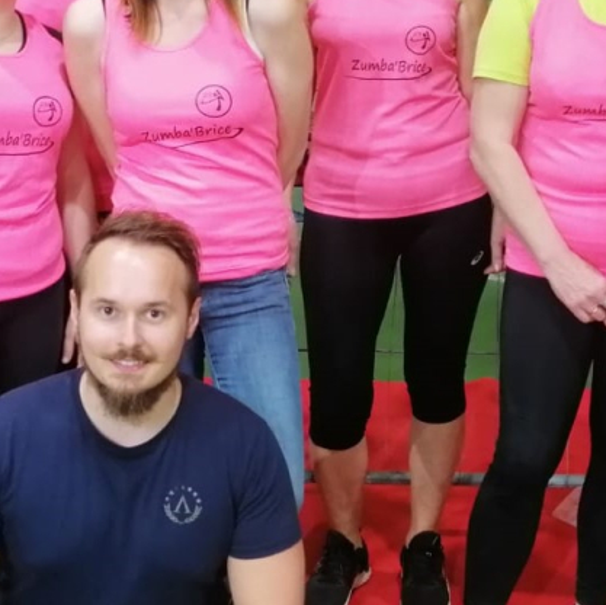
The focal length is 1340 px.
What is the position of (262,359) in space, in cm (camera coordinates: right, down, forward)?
(-7, 9, 220)

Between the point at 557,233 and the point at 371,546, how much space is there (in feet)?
3.53

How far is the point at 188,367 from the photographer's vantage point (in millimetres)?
2196

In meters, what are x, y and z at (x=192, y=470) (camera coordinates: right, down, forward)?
(-0.14, 0.22, 1.77)

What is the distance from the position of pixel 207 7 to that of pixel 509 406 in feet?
2.72

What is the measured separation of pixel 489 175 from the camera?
2.20 m

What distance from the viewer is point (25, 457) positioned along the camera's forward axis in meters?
1.75

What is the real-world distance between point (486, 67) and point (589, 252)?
35 cm

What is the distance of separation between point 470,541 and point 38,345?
2.75 feet

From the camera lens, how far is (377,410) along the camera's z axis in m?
3.69

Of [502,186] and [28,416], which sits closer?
[28,416]

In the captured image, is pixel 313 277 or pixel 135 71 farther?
pixel 313 277

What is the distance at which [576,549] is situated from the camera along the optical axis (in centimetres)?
293

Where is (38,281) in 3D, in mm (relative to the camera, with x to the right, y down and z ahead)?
(-417, -34, 2117)

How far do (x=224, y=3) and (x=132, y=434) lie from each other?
28.9 inches

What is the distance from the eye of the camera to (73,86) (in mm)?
2146

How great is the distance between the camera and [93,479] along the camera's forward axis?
5.77 feet

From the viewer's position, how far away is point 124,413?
1.75 metres

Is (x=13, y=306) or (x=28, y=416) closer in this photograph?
(x=28, y=416)

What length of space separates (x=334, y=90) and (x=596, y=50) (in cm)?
49

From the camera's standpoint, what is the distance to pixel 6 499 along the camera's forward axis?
1751 mm
